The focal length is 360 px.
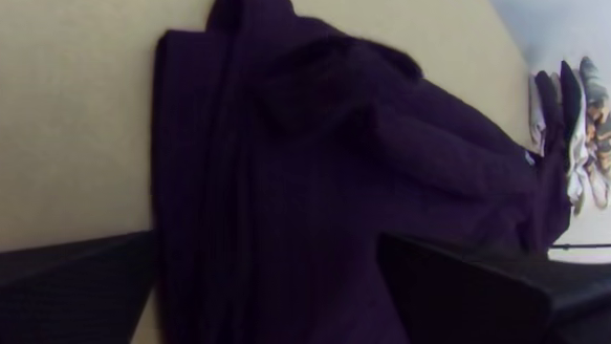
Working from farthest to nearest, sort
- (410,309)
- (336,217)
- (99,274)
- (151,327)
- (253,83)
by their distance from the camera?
(336,217), (253,83), (151,327), (410,309), (99,274)

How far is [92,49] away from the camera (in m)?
0.099

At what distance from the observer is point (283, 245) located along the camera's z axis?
0.135 meters

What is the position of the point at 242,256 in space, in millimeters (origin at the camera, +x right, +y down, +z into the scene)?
(-21, 30, 122)

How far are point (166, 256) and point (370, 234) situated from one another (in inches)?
3.68

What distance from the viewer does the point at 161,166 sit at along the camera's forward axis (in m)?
0.115

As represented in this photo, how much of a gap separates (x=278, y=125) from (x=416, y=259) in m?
0.075

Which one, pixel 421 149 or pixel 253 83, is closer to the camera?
pixel 253 83

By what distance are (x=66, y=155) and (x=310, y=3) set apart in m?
0.139

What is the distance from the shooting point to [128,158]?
109mm

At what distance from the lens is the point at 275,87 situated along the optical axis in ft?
0.446

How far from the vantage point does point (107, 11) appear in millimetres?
102

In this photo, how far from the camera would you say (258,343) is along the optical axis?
124 millimetres

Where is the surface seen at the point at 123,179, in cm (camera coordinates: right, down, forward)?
(-5.9, 0.3, 10.7)

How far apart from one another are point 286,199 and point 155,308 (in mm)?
64

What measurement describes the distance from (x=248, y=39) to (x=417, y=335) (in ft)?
0.377

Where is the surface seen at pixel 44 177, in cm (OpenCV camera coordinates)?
(-7.8, 0.3, 8.8)

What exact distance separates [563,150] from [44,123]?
0.745 metres

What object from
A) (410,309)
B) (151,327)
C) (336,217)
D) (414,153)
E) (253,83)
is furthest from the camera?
(414,153)

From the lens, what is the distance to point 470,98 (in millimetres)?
335

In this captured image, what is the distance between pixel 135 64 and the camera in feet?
0.362
